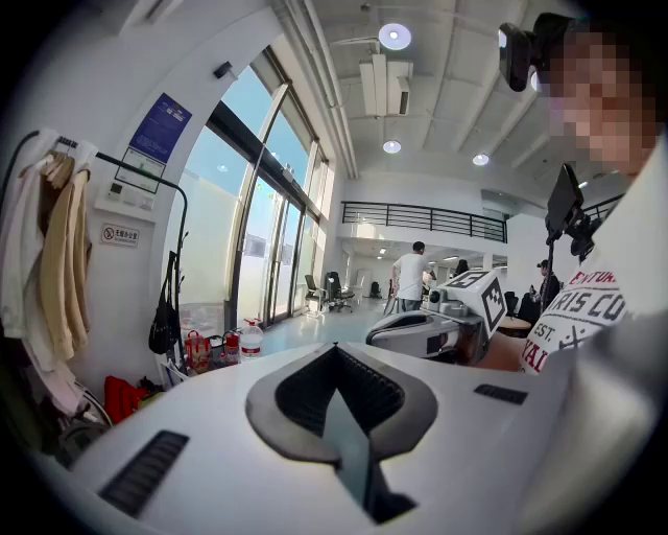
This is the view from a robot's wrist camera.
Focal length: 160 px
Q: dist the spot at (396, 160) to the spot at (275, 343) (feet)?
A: 21.0 ft.
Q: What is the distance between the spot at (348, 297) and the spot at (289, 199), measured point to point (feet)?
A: 9.9 ft.
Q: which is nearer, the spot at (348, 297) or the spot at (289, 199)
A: The spot at (289, 199).
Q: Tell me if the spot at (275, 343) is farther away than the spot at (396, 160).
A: Nope.
